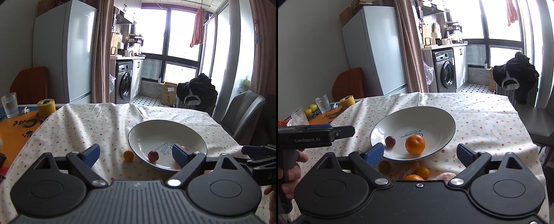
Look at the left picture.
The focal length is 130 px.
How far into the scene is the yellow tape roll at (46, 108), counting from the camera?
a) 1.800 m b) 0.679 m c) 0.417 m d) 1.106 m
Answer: c
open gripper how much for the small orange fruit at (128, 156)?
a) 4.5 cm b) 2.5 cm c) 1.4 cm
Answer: b
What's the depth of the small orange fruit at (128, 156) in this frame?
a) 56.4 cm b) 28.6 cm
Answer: b
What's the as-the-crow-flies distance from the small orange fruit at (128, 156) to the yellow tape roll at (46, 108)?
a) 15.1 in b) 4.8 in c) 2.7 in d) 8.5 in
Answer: a
